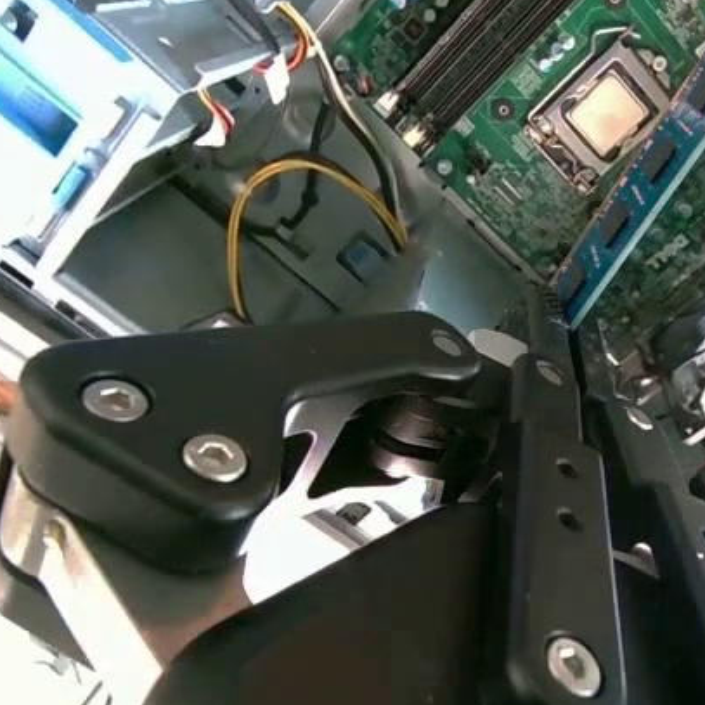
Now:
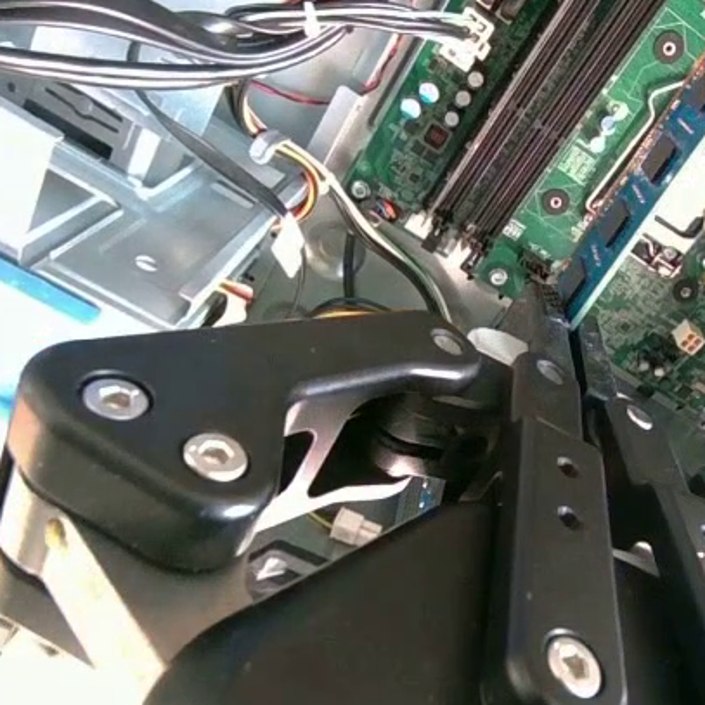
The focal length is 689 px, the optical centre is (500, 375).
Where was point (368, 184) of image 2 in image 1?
[348, 60]
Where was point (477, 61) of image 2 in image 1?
out of view
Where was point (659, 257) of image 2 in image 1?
[579, 175]
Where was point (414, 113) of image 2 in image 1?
[400, 5]
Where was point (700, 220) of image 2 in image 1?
[617, 149]
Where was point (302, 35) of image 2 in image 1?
out of view
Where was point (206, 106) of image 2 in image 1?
out of view
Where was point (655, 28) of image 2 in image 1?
out of view
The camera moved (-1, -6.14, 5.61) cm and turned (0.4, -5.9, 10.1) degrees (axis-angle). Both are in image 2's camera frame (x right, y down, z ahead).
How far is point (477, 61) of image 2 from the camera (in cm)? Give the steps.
Match in image 1: out of view, so can't triangulate
Estimated depth ≈ 26.4 cm
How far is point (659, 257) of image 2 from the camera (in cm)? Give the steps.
Match in image 1: (579, 175)
Lens distortion: small
Corrected for the turn = (579, 175) rotated by (-0.4, 5.9, -10.1) degrees = (615, 160)
Disparity in y = 160 − 257 = -97 px
Pixels from centre = 160 − 375 = -215 px
Depth = (focal length × move down − pixels from centre × move ahead) / disparity = (689 × (-6.14) − (-215) × 5.61) / (-97) = (-4230.46 − (-1206.15)) / (-97) = -3024.31 / (-97) = 31.2 cm
